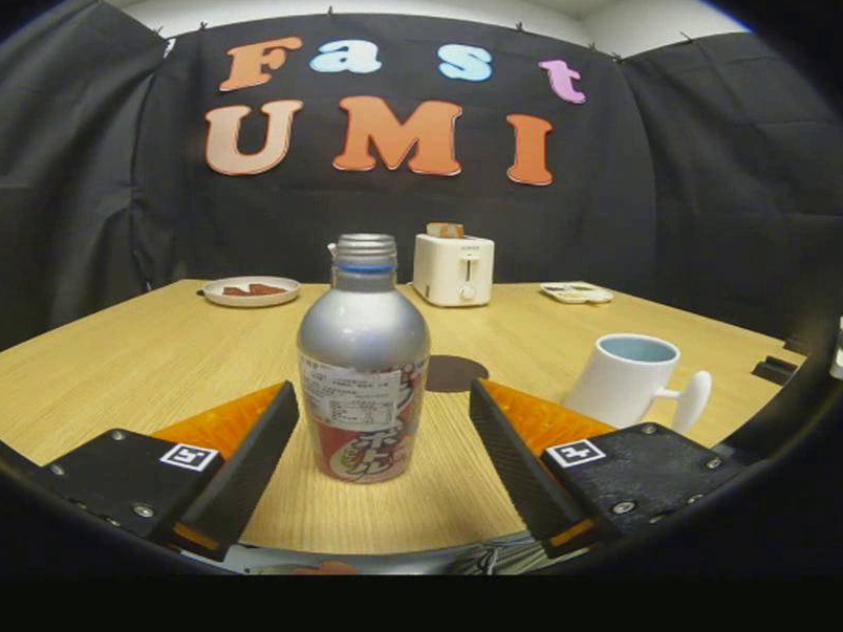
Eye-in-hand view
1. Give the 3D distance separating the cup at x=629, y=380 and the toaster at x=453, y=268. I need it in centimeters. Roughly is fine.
45 cm.
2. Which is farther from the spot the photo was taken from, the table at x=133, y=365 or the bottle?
The table.
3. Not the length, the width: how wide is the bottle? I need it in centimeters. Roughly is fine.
6 cm.
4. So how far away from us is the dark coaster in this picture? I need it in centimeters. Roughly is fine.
34 cm.
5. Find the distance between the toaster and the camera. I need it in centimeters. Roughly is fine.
60 cm.
